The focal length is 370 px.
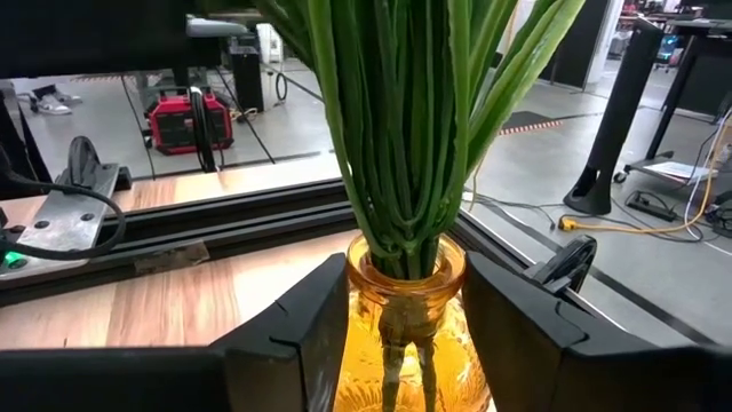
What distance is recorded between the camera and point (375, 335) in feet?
0.32

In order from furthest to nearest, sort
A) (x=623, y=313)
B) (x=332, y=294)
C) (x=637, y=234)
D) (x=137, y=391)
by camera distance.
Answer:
(x=637, y=234) → (x=623, y=313) → (x=332, y=294) → (x=137, y=391)

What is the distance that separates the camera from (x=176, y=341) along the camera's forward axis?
9.00 inches

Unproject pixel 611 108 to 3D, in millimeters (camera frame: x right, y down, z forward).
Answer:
(1435, -594, 2187)

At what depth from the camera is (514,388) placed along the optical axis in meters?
0.07

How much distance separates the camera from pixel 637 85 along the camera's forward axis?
2.06 m

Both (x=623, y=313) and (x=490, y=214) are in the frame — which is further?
(x=490, y=214)

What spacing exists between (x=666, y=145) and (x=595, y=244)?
358.9cm

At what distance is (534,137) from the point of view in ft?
11.90

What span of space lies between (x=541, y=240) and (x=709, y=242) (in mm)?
984

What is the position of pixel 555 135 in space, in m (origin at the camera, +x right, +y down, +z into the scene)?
(1.860, -0.727, 3.712)

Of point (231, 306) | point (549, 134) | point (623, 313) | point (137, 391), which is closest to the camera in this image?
point (137, 391)

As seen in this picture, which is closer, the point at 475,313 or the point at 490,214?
the point at 475,313

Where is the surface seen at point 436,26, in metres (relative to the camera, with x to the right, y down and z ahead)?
(0.012, -0.032, 0.065)

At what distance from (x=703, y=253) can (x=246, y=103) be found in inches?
127.32

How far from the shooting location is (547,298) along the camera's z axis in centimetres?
7.6

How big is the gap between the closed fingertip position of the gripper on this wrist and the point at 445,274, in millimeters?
17

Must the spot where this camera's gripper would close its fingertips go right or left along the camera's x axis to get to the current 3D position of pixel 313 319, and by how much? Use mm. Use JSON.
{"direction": "left", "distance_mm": 21}

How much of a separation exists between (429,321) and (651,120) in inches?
174.75

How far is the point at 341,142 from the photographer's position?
0.243 feet

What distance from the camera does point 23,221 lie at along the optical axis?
30.7 centimetres

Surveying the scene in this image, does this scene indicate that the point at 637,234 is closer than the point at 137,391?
No

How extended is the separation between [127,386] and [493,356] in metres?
0.07

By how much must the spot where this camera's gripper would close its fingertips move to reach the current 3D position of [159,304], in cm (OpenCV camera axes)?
(-15.7, 4.9, 14.5)

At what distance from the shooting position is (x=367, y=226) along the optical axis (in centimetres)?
8.4

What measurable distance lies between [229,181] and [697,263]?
2.44m

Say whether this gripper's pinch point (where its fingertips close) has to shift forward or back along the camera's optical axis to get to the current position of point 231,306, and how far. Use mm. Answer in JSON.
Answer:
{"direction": "forward", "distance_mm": 148}
